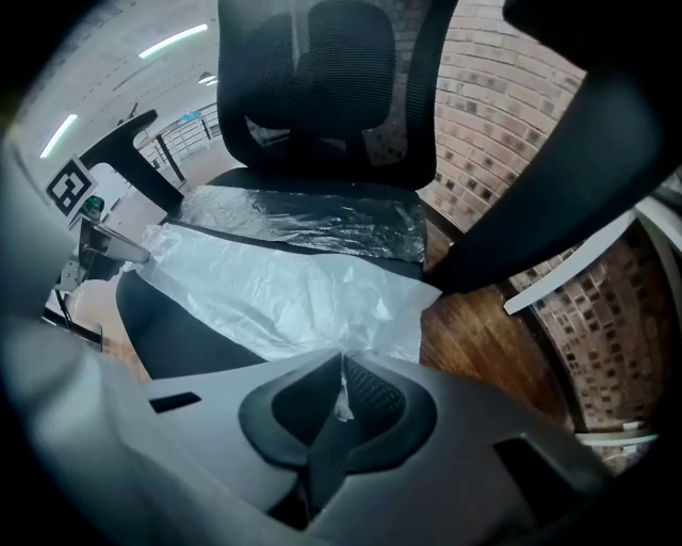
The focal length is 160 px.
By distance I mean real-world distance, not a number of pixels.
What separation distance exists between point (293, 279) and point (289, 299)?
1.9cm

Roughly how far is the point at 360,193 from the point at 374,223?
0.077 metres

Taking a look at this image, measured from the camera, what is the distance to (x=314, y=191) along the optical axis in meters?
0.247

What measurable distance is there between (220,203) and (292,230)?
0.602 ft

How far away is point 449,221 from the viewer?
0.748 meters

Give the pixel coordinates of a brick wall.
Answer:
(502, 161)

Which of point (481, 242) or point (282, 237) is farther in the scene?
point (282, 237)

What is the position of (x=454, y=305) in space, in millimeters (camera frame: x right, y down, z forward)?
(470, 152, 578)

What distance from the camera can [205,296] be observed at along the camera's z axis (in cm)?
14.4

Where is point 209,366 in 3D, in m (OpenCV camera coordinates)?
(-0.122, 0.090, 0.109)

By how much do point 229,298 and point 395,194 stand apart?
268 millimetres

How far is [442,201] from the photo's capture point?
724 millimetres

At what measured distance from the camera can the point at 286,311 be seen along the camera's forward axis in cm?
13.5

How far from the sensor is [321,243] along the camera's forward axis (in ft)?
0.594

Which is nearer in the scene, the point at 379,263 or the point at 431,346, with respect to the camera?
the point at 379,263

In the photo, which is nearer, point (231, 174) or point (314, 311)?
point (314, 311)

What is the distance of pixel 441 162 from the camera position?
0.616 metres

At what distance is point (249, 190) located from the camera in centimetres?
26.0

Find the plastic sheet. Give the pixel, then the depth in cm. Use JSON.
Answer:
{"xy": [288, 287], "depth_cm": 14.7}
